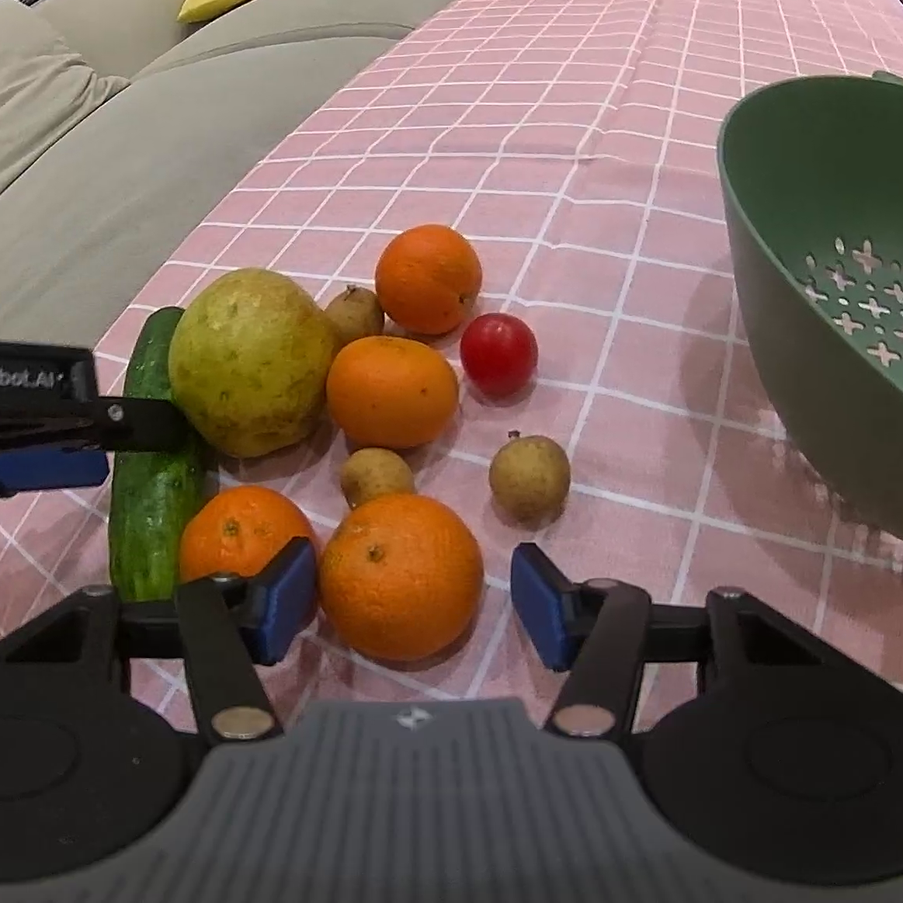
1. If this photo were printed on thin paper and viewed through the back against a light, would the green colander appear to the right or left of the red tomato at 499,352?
left
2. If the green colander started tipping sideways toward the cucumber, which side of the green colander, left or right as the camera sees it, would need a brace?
left
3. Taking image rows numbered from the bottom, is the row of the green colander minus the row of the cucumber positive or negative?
positive
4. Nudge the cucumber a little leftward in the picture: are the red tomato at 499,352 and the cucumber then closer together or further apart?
further apart
